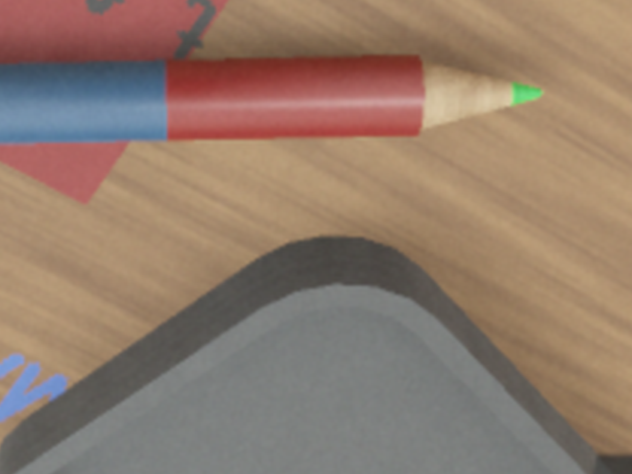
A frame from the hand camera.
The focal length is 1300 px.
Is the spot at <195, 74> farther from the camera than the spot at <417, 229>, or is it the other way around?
Of the spot at <195, 74> and the spot at <417, 229>, the one sitting further away is the spot at <417, 229>.
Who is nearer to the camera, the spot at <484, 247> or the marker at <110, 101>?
Between the spot at <484, 247> and the marker at <110, 101>, the one closer to the camera is the marker at <110, 101>.
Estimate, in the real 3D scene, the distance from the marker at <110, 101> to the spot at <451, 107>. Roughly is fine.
The segment joining the marker at <110, 101> and the spot at <451, 107> has a length of 5 cm.
